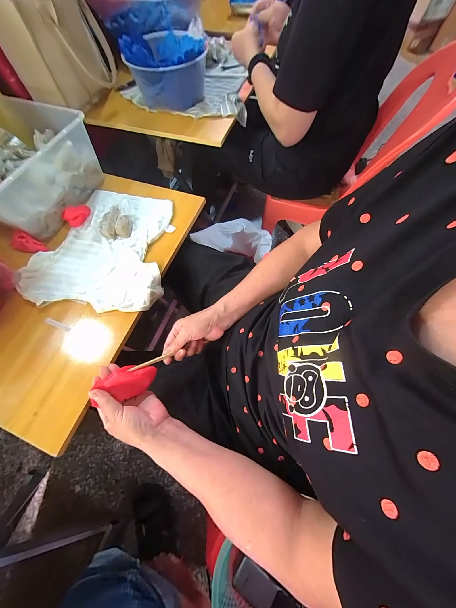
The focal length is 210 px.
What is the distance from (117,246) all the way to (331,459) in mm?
533

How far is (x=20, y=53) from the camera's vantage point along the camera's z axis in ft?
1.721

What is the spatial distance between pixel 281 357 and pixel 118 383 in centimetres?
25.3

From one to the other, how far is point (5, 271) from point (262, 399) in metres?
0.560

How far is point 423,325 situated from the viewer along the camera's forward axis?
0.502 ft

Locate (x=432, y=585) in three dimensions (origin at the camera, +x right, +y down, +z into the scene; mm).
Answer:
(111, 153, 115)

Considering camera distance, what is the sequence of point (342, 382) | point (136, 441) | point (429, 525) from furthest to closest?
point (136, 441), point (342, 382), point (429, 525)

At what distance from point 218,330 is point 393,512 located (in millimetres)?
298

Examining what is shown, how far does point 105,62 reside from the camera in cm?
64.4

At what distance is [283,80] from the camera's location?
1.586 feet

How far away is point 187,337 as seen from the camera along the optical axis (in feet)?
1.242

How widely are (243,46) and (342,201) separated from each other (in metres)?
0.668

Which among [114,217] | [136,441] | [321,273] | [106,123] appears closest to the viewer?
[321,273]

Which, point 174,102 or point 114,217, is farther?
point 174,102

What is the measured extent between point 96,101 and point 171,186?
1.825 feet

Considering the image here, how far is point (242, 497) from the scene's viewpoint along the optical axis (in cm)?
26.3

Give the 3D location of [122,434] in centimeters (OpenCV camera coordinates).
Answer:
(-15.2, 18.8, 30.6)

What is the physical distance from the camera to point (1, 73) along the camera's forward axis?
0.578 m

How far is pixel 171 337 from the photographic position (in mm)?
396

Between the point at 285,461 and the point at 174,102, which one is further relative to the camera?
the point at 174,102

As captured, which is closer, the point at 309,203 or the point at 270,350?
the point at 270,350

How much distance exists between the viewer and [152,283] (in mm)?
448

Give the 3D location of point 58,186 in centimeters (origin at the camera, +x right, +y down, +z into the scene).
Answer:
(-39.2, -27.1, 49.2)
